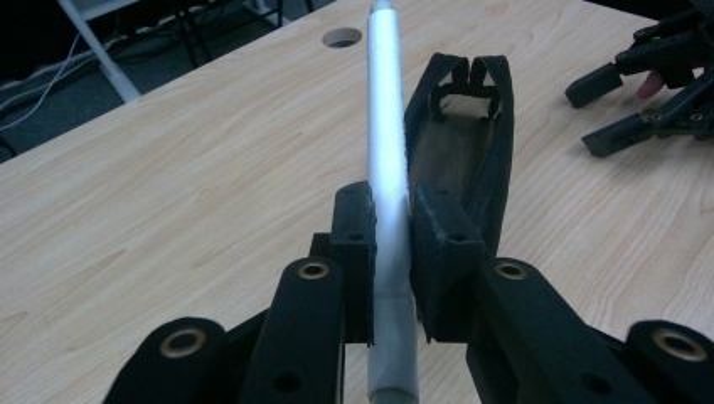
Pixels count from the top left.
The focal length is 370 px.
Estimate how far the white pen @ column 388, row 127 lies from the open black case @ column 472, row 143 in the physical scene.
They're about 220 mm apart.
From the camera's point of view, which is nearer: point column 159, row 36 or point column 472, row 216?
Point column 472, row 216 is closer.
Of the open black case @ column 472, row 143 and the white pen @ column 388, row 127, which has the smaller depth?
The nearer one is the white pen.
the depth at point column 351, row 280?
About 78 mm.
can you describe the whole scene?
a black gripper has a long white stick between its jaws over a light wood table. an open black case lies behind the stick, and another black gripper reaches in from the right with a fingertip showing. past the table edge there's a dark floor with some cables and a pale table leg.
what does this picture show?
a black gripper holding a white, pen-like stick above a wooden table, with an open black case behind it.
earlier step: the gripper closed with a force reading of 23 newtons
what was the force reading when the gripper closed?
it was 23 newtons.
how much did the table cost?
can't tell from the photo
